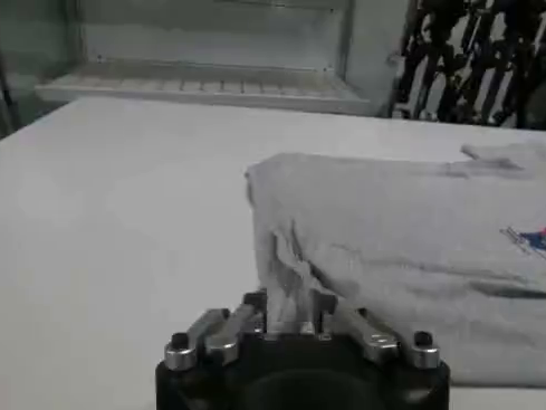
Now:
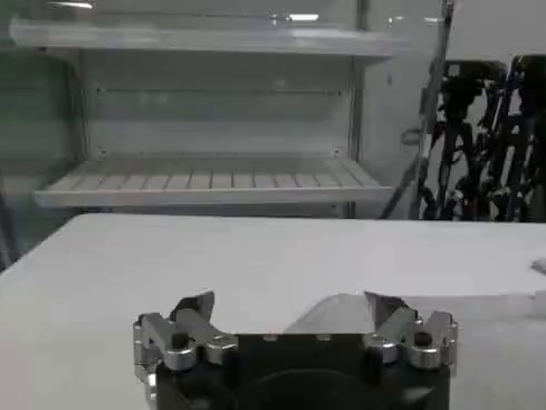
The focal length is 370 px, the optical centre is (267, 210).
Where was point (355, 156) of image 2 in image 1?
[342, 75]
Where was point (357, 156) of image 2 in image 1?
[344, 75]
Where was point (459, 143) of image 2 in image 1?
[440, 63]
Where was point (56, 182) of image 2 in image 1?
[55, 79]
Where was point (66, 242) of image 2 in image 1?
[74, 113]
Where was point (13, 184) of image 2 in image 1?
[16, 78]
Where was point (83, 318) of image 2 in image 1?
[94, 155]
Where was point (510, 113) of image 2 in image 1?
[493, 37]
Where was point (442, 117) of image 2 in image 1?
[427, 38]
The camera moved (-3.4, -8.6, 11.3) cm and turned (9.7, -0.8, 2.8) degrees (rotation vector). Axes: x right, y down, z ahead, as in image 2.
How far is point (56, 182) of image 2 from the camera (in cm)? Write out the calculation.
In image 1: (55, 79)
Lens distortion: small
Without the rotation = (55, 79) rotated by (-9.7, 0.8, -2.8) degrees = (66, 156)
Shift in y = 156 - 182 = -26 px
Pixels from centre = 156 - 210 = -54 px
Depth = (focal length · move down - pixels from centre · move ahead) / shift = (370 · (-8.6) - (-54) · 11.3) / (-26) = (-3182 - (-610.2)) / (-26) = -2571.8 / (-26) = 98.9 cm
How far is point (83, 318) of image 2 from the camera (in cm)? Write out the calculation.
In image 1: (94, 155)
Lens distortion: small
Without the rotation = (94, 155) rotated by (-9.7, 0.8, -2.8) degrees = (101, 226)
Shift in y = 226 - 318 = -92 px
Pixels from centre = 226 - 210 = 16 px
Depth = (focal length · move down - pixels from centre · move ahead) / shift = (370 · (-8.6) - 16 · 11.3) / (-92) = (-3182 - 180.8) / (-92) = -3362.8 / (-92) = 36.6 cm
